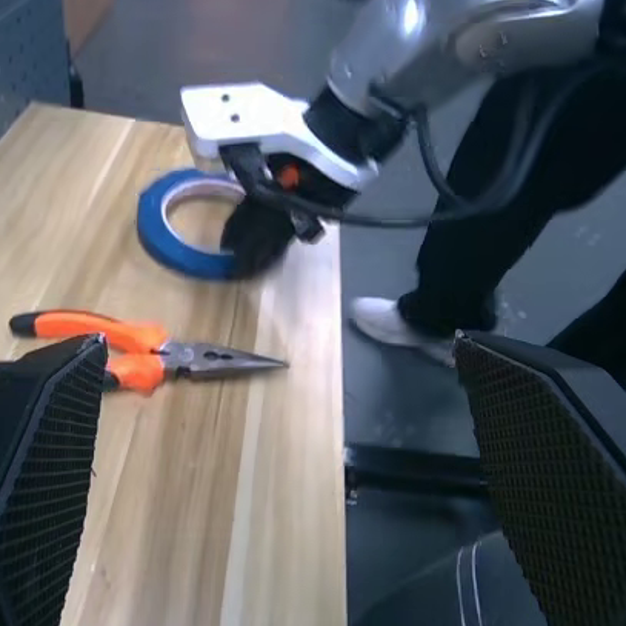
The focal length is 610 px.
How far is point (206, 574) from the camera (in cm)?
26.8
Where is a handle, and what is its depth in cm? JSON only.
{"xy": [60, 323], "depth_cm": 35.4}
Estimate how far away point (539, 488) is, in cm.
7.8
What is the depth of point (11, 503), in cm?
6.3
